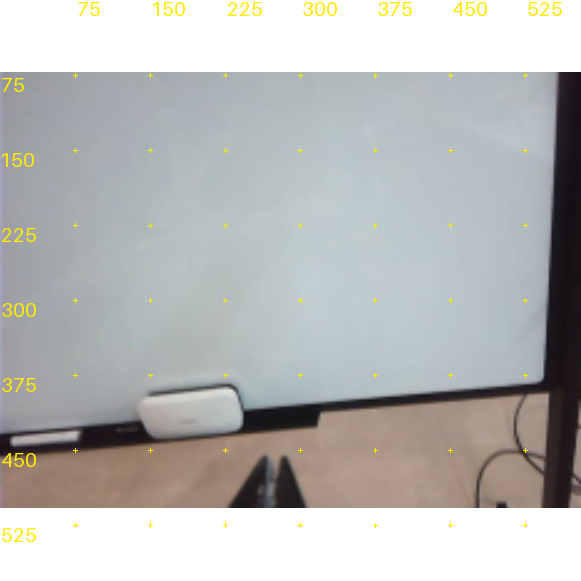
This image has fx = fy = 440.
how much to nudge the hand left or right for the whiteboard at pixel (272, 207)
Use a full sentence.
The arm's lateral step to align the jaws with the whiteboard at pixel (272, 207) is 4.3 cm to the left.

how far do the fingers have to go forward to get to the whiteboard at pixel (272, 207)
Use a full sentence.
The forward distance from the fingertips along the gripper's pointing direction to the whiteboard at pixel (272, 207) is 36.8 cm.

